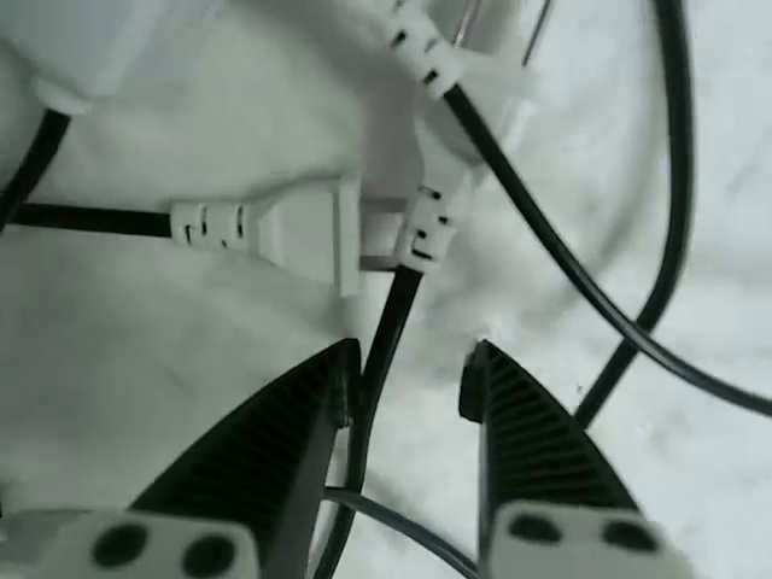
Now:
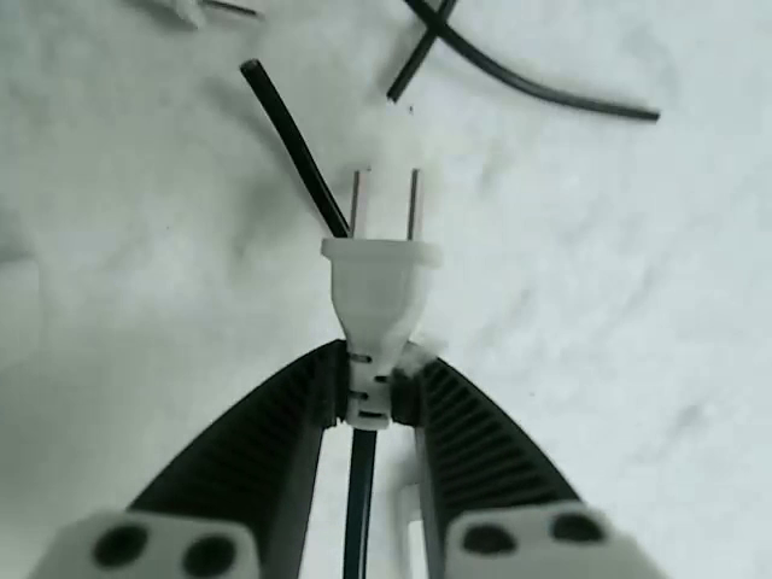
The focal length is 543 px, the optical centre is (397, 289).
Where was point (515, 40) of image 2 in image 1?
[685, 316]
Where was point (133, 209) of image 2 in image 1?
hidden
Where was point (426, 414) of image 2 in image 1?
on the gripper
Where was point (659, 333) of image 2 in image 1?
out of view
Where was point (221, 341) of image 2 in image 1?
[364, 562]
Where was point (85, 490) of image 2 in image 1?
out of view
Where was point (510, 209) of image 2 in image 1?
[664, 457]
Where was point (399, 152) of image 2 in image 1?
hidden
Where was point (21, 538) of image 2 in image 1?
out of view
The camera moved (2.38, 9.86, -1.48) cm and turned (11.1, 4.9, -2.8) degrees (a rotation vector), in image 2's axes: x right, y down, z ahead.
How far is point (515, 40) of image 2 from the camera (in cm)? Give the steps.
Match in image 1: (685, 316)
Lens distortion: small
Corrected for the turn = (685, 316) rotated by (-11.1, -4.9, 2.8) degrees = (631, 434)
Disparity in y = 434 - 40 = 394 px
Pixels from centre = 434 - 289 = 145 px
Depth = (focal length · move down - pixels from centre · move ahead) / disparity = (543 · 9.86 - 145 · (-1.48)) / 394 = (5353.98 - (-214.6)) / 394 = 5568.58 / 394 = 14.1 cm
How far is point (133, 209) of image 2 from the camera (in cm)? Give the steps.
Match in image 1: hidden, so can't triangulate
Depth by eye ≈ 15.1 cm
